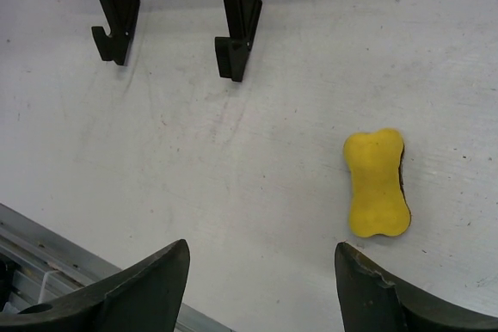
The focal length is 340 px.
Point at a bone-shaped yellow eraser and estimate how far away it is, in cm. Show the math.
Pixel: (379, 210)
Endpoints: (373, 133), (381, 233)
Apparent size = √((381 − 373)² + (233 − 133)²) = 100 px
Actual size ≈ 6.7 cm
Distance = focal length × actual size / apparent size = 340 × 6.7 / 100 = 22.8 cm
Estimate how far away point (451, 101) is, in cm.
22.4
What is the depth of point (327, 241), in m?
0.258
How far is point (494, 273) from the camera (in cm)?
21.1
